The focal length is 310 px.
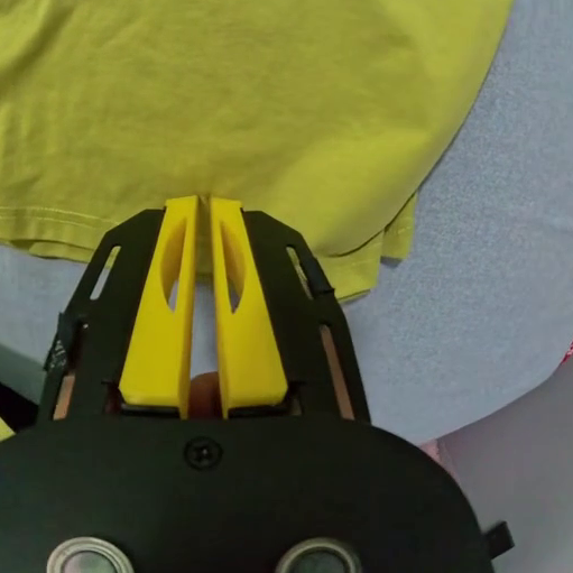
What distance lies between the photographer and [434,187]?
167 mm

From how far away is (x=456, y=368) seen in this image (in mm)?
250

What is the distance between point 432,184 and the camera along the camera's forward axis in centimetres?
16.7

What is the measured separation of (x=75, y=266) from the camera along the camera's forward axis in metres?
0.169

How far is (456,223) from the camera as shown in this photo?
0.590ft

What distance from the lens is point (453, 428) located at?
0.303 m
